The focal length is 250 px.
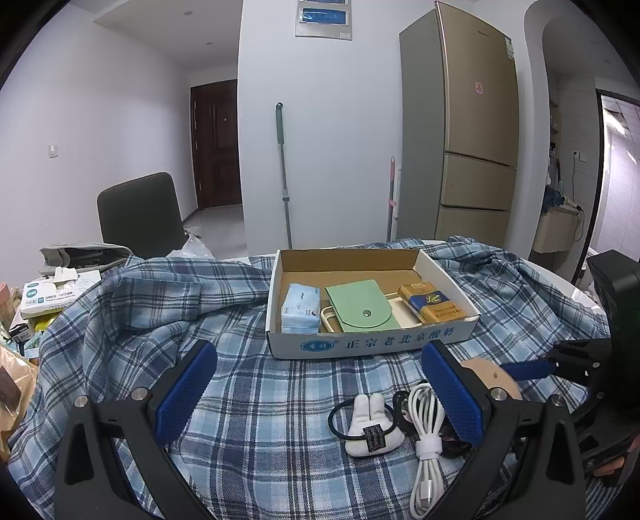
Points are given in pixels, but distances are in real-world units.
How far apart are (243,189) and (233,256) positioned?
1.067 metres

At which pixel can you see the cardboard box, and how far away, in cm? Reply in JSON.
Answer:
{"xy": [371, 344], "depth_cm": 23.6}

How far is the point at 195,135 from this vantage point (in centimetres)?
315.9

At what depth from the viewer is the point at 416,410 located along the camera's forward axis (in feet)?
0.519

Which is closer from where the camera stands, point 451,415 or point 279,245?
point 451,415

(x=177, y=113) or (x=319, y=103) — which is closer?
(x=319, y=103)

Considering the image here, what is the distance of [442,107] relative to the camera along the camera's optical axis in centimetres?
80.7

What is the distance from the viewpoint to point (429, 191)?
1.087 metres

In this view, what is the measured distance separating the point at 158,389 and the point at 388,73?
162.9 centimetres

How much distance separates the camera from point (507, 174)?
0.930m

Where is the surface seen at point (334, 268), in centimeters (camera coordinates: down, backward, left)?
(-0.2, -39.7, -2.4)

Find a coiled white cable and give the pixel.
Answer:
(428, 431)

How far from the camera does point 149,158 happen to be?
2.054m

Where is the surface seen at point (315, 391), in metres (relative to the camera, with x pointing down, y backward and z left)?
(0.113, -0.211, 0.005)

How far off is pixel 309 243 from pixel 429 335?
4.269 ft

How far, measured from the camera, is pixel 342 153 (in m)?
1.283

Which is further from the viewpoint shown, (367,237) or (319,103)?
(367,237)

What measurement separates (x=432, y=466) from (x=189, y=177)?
4161 mm

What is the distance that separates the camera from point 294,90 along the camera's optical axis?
1.075 m
